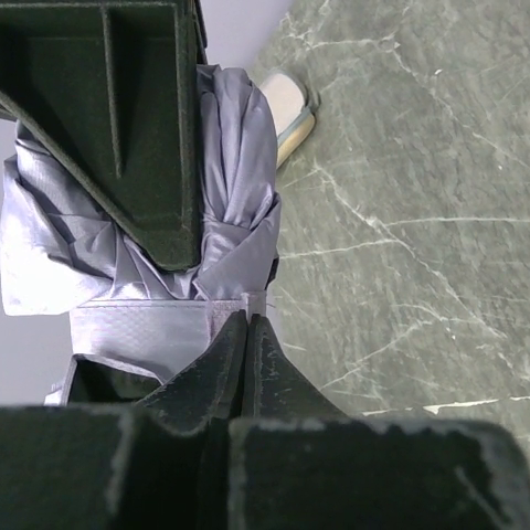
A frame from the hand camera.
Query: Should I tell a person facing the camera to turn to their left from the closure strap near x=138, y=332 to find the canopy near x=242, y=166?
Result: yes
Query: To slide the canopy near x=242, y=166 toward the closure strap near x=138, y=332, which way do I push it, right or left, from the camera's view?
Result: left
